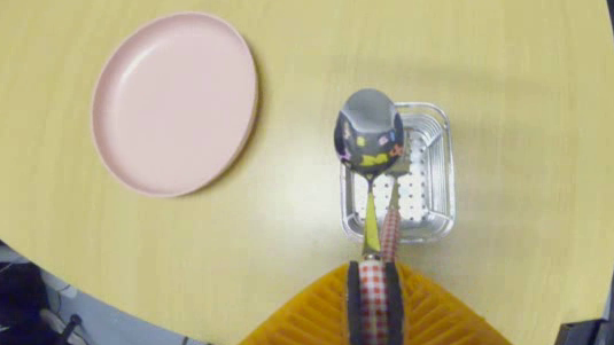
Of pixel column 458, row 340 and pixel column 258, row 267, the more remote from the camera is pixel column 258, row 267.
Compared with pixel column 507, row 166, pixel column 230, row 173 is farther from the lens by 2.0 inches.
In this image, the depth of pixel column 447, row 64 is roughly 13.0 inches.
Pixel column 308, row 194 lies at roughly 13.4 inches from the camera.
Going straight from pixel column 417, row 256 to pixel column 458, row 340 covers 9.3 inches.
